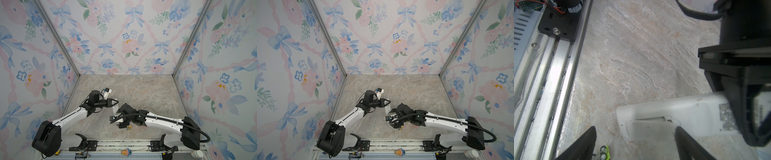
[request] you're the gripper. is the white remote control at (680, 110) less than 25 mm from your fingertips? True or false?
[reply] False
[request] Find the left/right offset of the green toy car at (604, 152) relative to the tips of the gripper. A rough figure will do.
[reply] 59 mm left
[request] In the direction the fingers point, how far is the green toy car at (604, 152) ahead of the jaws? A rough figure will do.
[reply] Approx. 36 mm
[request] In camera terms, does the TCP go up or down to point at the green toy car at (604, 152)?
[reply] Down
